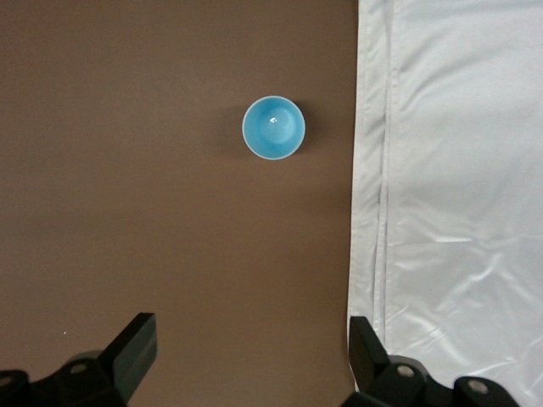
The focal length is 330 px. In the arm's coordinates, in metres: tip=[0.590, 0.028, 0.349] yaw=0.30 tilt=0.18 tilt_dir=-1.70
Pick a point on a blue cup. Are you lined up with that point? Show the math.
Blue cup: pixel (274, 123)
Where the gripper would land: (284, 190)
Gap right in the image ≈ -0.012 m
Gap up in the image ≈ 0.101 m
Image right, in the arm's axes = (cos(yaw), sin(yaw)) = (cos(0.30), sin(0.30)) = (0.955, 0.296)
Image up, in the arm's axes = (-sin(yaw), cos(yaw)) = (-0.296, 0.955)
Move = gap right × image right + gap up × image up = -0.012 × (0.955, 0.296) + 0.101 × (-0.296, 0.955) = (-0.041, 0.093) m
New position = tip + move = (0.590, 0.028) + (-0.041, 0.093) = (0.549, 0.121) m
Distance to move = √((-0.041)² + 0.093²) = 0.102 m
Lined up (within 0.02 m)? 0.102 ≥ 0.02, so no
